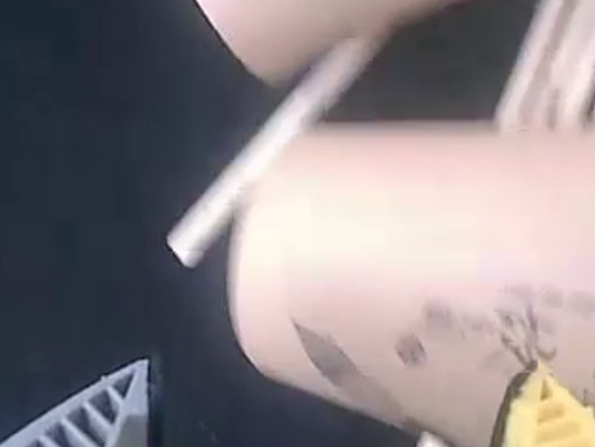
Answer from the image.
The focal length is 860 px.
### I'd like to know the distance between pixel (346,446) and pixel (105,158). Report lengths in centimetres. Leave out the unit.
11.4

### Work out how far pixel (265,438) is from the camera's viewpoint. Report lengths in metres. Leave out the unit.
0.225

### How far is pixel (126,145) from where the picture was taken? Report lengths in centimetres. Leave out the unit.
26.3

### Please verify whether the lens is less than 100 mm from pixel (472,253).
No

